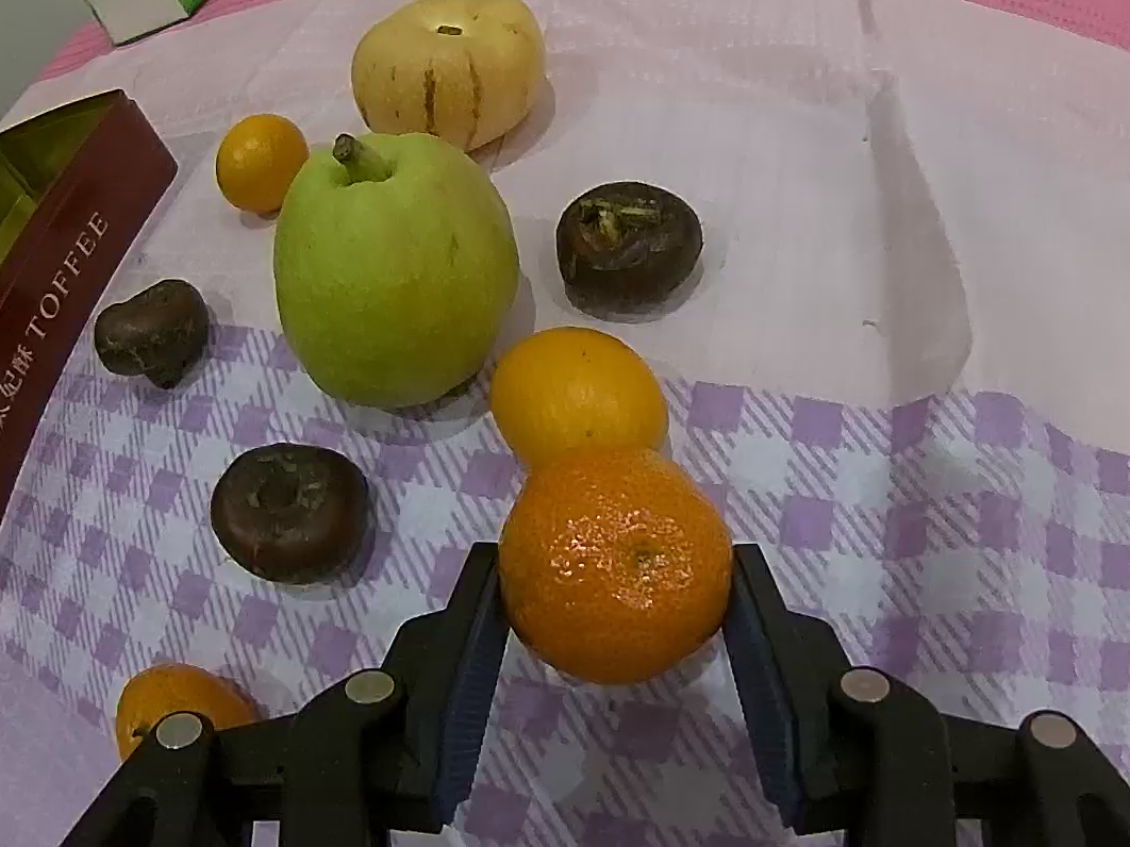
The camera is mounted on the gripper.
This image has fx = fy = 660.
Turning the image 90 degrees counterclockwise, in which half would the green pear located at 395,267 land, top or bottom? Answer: Bottom.
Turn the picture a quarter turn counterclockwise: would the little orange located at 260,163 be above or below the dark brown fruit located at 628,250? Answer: Below.
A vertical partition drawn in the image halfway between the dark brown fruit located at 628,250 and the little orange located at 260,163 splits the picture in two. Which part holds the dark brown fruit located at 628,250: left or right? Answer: Right.
